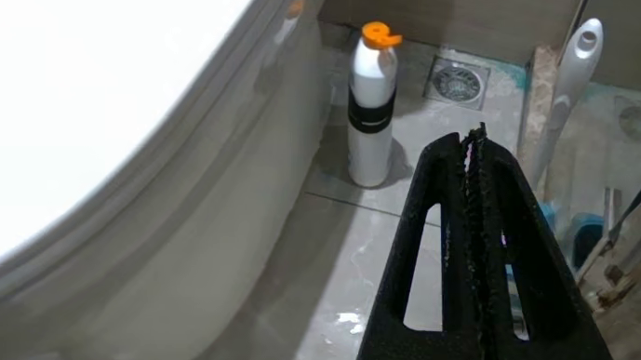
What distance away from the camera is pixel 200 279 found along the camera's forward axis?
0.650 metres

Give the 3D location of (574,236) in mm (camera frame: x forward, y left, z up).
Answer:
(522, -232, -51)

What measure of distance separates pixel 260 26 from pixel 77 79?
0.130 meters

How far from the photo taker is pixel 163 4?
0.439 meters

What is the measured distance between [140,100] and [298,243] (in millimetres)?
441

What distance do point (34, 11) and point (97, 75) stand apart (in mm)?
86

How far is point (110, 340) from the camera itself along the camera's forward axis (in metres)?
0.621

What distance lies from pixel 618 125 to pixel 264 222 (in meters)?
0.559

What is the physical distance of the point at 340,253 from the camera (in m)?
0.792

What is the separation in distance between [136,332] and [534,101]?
623 millimetres

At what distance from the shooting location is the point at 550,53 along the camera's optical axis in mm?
917

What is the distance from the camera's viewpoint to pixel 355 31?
1.018m

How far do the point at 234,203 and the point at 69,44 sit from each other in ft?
0.836

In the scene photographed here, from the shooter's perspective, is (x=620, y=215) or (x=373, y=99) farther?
(x=373, y=99)

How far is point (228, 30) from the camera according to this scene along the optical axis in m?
0.418

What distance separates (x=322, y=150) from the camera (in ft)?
2.888

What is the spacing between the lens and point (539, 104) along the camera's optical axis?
86.6 centimetres

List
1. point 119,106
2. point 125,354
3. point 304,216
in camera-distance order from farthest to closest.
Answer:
1. point 304,216
2. point 125,354
3. point 119,106

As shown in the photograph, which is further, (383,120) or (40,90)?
(383,120)

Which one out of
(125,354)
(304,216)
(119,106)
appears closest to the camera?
(119,106)

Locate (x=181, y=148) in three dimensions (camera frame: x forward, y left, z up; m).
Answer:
(0.412, 0.090, 0.021)

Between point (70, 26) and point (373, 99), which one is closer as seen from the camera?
point (70, 26)

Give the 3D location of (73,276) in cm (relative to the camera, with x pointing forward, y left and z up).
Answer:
(38.3, 14.6, -5.8)
